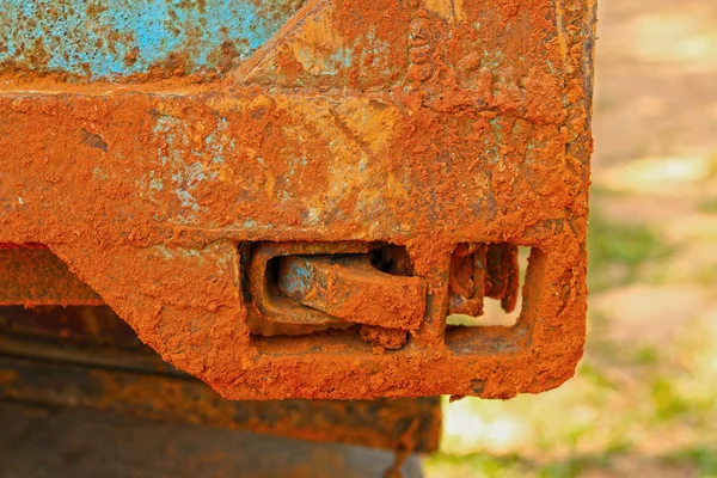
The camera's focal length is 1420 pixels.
(1) I need to know if the point at (357, 282) is closer than 600 mm to the camera.
a: No
b: Yes
Solution: a
(2) From where this photo was taken, how far away is the metal latch seen at (353, 289)?
a: 2560 mm
b: 747 mm
c: 1126 mm
d: 1698 mm
Solution: c
(3) So how far away from us is the point at (568, 172) in this picture?
a: 1115 mm
b: 1563 mm
Solution: a
